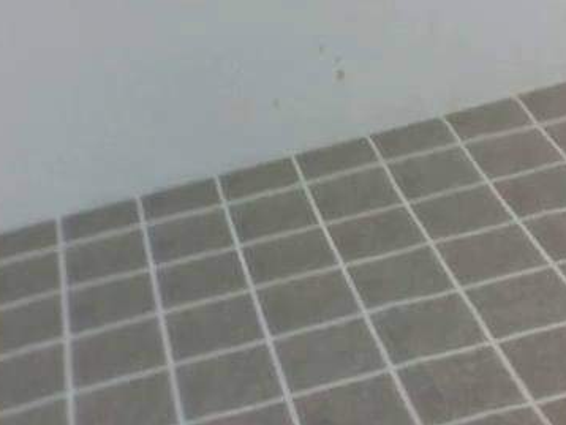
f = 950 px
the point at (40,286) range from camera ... 562 millimeters.
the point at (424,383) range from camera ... 454 millimeters.
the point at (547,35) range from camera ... 636 millimeters.
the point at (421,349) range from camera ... 473 millimeters.
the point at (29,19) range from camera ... 535 millimeters.
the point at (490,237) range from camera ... 539 millimeters.
